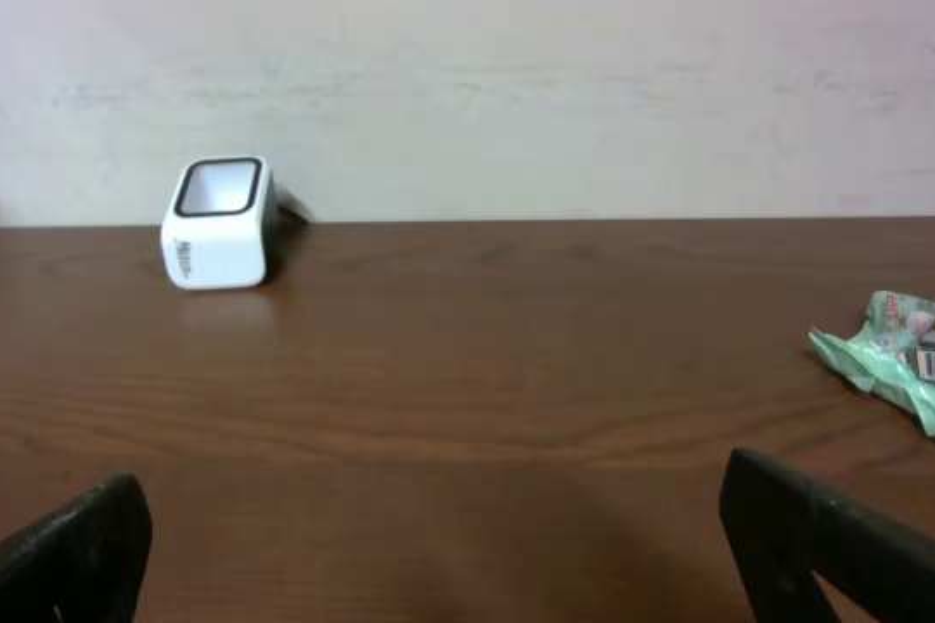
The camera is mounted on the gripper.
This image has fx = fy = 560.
**Question:** Is the packet at pixel (866,357) beyond where the jaws end up after a 14cm advance along their pointing direction? True or false?
**Answer:** True

**Question:** How much left-right adjustment before the fingers are lined up with the packet at pixel (866,357)? (Unit: cm)
**Answer:** Right: 26.8cm

